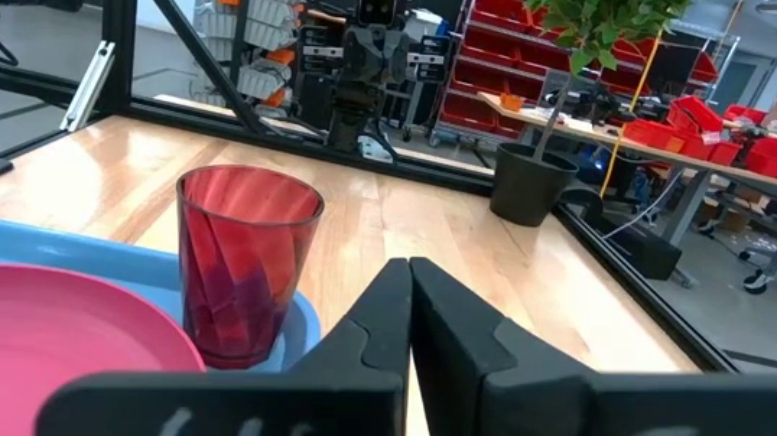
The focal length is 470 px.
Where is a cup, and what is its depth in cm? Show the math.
Pixel: (247, 264)
Edges: (179, 267), (302, 267)
Apparent span = 302 − 179 = 123 px
True span ≈ 7.2 cm
Distance from the camera = focal length × true span / apparent span = 470 × 7.2 / 123 = 27.5 cm
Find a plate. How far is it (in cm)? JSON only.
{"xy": [26, 352], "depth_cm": 26.5}
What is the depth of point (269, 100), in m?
2.968
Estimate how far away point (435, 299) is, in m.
0.081
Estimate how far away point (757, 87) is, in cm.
431.4
